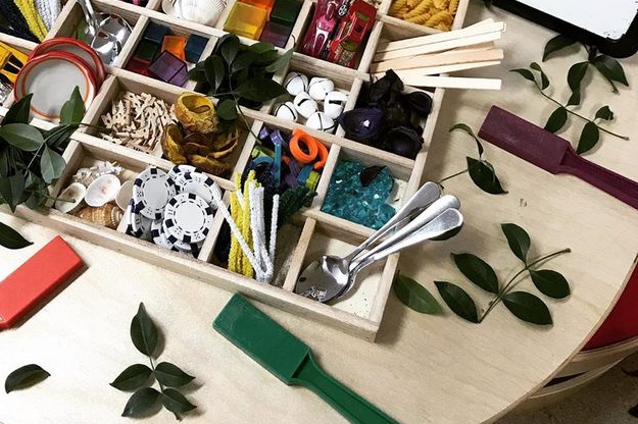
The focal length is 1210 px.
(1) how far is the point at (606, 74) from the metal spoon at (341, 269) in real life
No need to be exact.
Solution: 29 cm
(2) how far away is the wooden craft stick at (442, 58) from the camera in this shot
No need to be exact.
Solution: 97 cm
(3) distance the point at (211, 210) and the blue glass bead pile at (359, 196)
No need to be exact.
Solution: 12 cm
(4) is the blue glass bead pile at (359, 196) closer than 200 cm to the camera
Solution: yes
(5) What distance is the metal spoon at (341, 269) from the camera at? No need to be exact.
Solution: 89 cm
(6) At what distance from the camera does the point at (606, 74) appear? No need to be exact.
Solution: 100 cm
